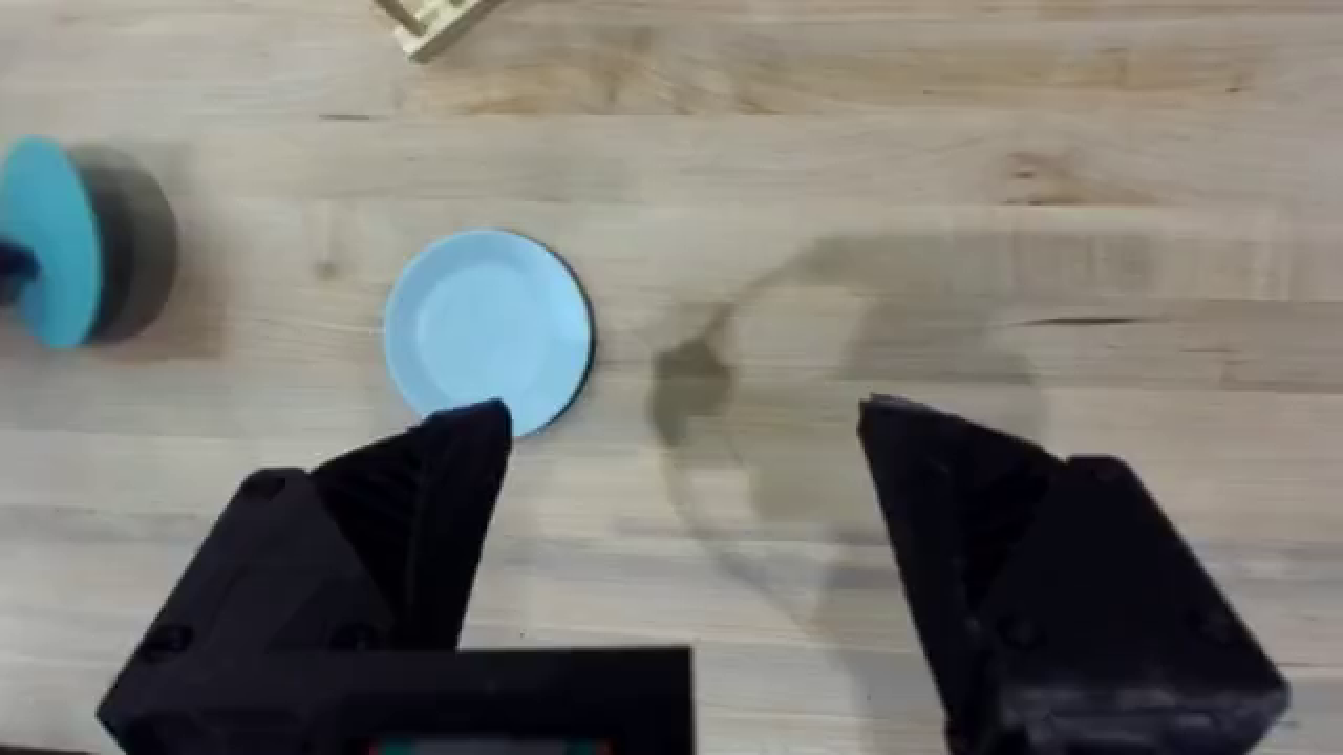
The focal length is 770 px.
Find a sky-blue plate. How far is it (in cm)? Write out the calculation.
Location: (487, 324)
Edges: (386, 306), (593, 352)
Size in pixels = √((593 - 386)² + (352 - 306)²) = 212 px
Actual size ≈ 11.7 cm
Depth = focal length × actual size / size in pixels = 770 × 11.7 / 212 = 42.5 cm
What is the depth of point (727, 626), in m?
0.42
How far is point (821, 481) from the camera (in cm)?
40.8
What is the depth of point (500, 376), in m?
0.42
